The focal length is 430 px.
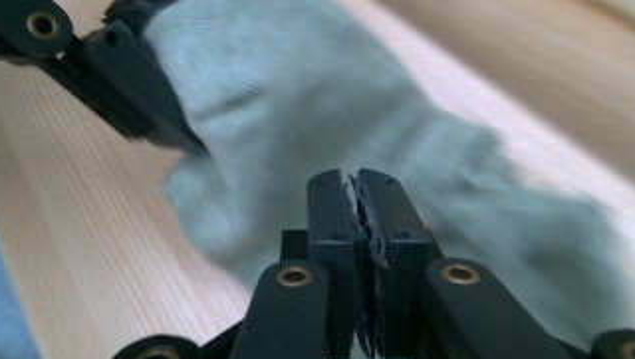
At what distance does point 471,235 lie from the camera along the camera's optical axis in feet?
0.35

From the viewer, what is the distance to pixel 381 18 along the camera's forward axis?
0.530ft

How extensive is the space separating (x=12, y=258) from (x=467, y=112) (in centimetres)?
17.4

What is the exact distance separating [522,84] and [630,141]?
0.113 ft

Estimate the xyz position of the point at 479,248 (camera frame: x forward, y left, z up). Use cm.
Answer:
(10.6, -4.0, -1.7)

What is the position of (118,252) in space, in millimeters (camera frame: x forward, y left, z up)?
(152, 71, -26)

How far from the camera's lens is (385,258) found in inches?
2.47

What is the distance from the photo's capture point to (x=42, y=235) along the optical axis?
16.3 centimetres

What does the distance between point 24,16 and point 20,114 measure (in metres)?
0.14

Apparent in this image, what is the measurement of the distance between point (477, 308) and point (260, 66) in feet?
0.20

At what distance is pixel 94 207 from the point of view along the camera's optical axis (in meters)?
0.16

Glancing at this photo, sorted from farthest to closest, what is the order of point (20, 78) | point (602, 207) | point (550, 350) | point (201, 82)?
point (20, 78), point (602, 207), point (201, 82), point (550, 350)

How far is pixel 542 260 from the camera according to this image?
0.11 m

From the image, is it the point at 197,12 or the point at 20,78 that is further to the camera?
the point at 20,78

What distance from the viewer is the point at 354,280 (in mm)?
65

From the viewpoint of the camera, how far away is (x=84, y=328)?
14.5 centimetres

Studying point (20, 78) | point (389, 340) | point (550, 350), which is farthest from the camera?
point (20, 78)

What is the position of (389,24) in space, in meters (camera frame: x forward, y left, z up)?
(0.160, -0.027, 0.058)

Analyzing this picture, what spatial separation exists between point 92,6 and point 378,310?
0.21 metres

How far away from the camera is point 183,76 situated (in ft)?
0.28

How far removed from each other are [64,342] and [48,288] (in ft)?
0.07

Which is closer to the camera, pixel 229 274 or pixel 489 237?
pixel 489 237
